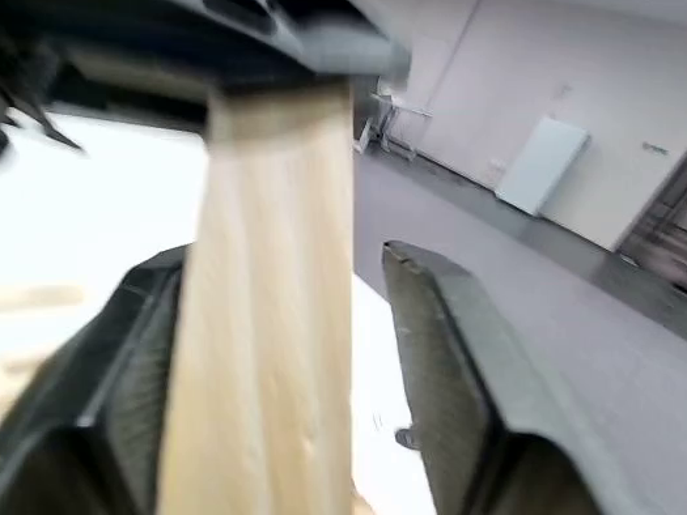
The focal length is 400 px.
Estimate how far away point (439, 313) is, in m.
0.067
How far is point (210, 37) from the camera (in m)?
0.076
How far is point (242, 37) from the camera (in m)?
0.076
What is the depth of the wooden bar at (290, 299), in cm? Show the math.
Actual size ≈ 3.1 cm
Endpoints: (180, 299), (351, 300)
Size in the image = √((351 − 180)² + (300 − 299)²) = 171 px
Depth = focal length × actual size / size in the image = 400 × 3.1 / 171 = 7.3 cm
